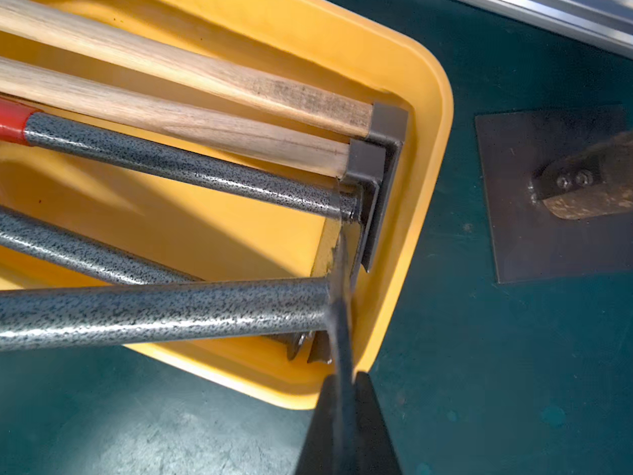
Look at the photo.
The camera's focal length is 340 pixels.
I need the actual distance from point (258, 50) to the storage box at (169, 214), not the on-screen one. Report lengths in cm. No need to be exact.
15

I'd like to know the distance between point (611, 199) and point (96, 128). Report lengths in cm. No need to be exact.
36

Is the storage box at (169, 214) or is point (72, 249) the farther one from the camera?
storage box at (169, 214)

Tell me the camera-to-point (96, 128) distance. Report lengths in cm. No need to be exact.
23

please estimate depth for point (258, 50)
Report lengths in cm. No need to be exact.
29

